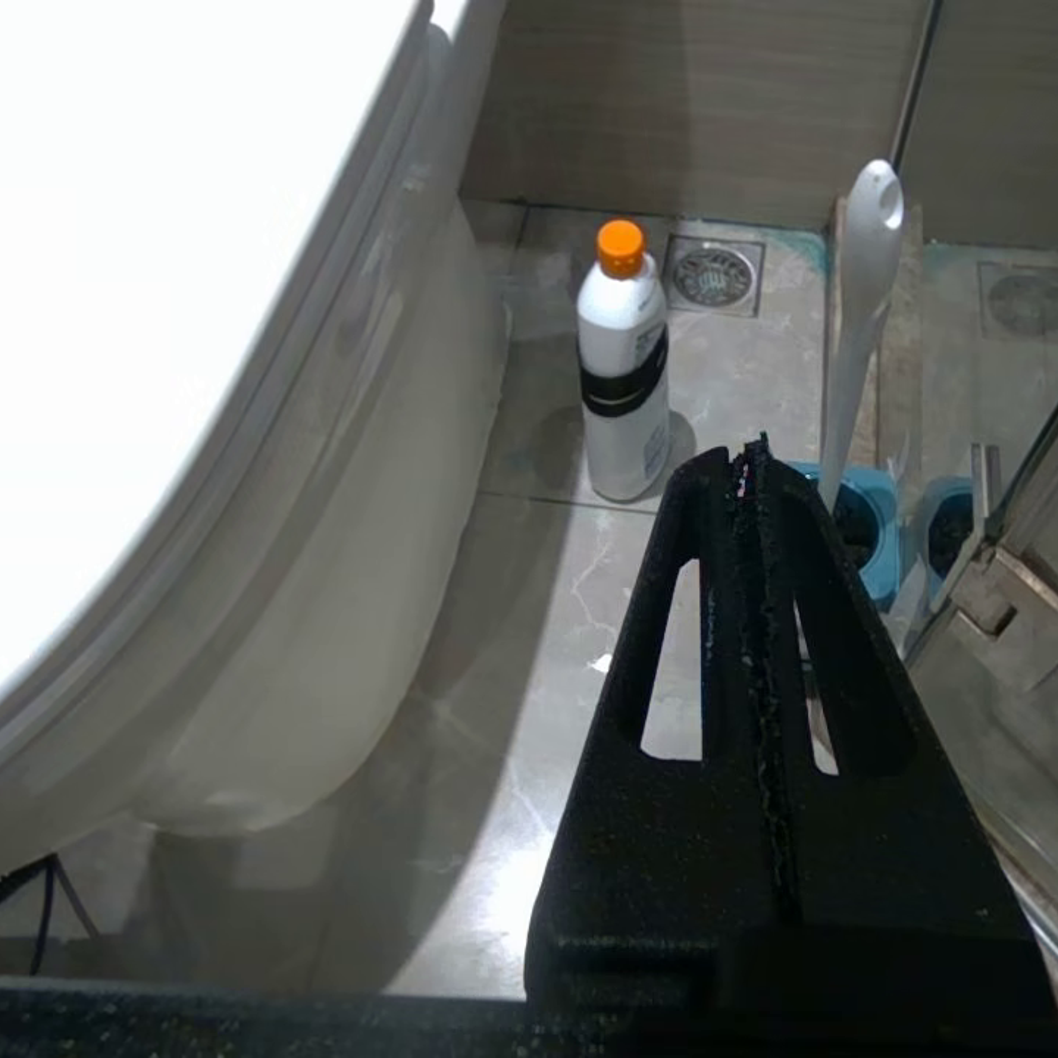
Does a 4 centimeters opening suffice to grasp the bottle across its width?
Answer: no
